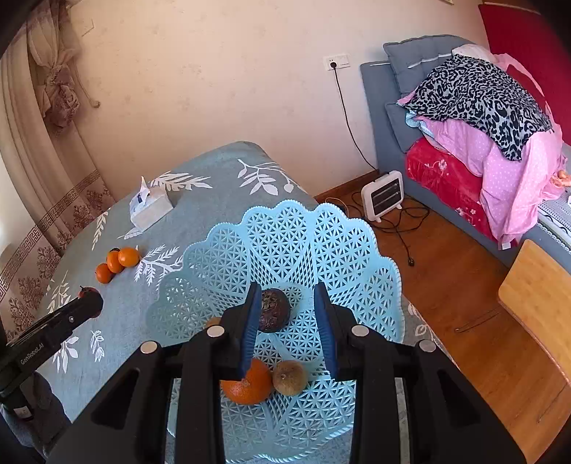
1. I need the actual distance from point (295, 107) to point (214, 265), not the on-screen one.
about 1.217 metres
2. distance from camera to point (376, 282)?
about 0.140 metres
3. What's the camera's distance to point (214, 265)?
about 0.232 metres
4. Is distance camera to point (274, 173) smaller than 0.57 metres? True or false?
true
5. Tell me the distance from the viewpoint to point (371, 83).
about 1.129 metres
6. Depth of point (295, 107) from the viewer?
about 1.171 metres
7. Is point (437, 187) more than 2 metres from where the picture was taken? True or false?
false
